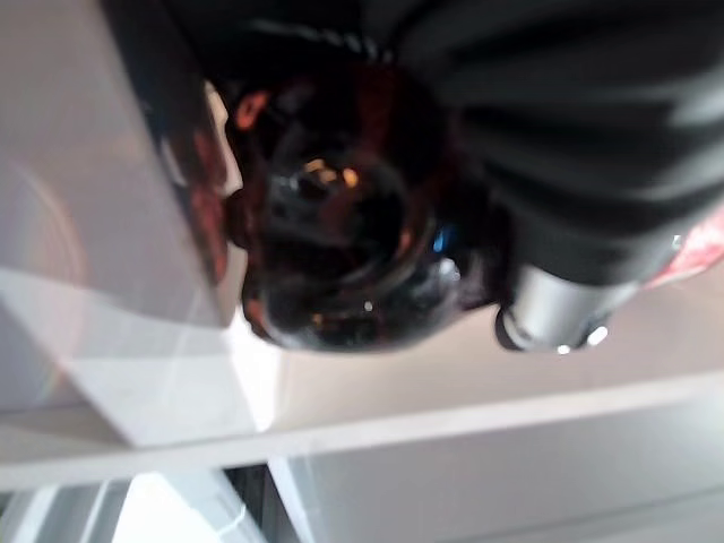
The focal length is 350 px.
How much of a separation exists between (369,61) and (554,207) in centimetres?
4.5

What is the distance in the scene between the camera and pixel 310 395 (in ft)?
0.44

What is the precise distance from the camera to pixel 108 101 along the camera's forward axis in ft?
0.23

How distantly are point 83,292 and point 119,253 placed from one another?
0.02 meters

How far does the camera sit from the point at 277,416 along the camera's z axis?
0.13 meters

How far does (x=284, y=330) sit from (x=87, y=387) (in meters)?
0.07

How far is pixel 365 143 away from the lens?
2.87 inches

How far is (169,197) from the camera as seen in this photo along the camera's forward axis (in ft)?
0.26

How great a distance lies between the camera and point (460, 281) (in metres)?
0.09

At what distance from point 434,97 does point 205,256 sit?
66 millimetres

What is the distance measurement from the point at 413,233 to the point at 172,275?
2.41 inches

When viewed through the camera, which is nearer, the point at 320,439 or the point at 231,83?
the point at 231,83

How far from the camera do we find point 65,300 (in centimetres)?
9.1

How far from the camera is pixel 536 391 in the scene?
0.433 ft

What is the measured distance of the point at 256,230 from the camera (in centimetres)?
8.4

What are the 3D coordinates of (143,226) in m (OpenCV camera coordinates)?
(-0.053, -0.015, 0.083)

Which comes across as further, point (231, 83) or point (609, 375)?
point (609, 375)

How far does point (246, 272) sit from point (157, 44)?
0.05 metres

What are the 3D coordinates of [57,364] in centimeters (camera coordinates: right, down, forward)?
(-9.4, 2.2, 10.7)

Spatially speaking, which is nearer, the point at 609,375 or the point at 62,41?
the point at 62,41

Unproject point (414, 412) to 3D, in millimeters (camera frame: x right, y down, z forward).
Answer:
(17, 45, 131)
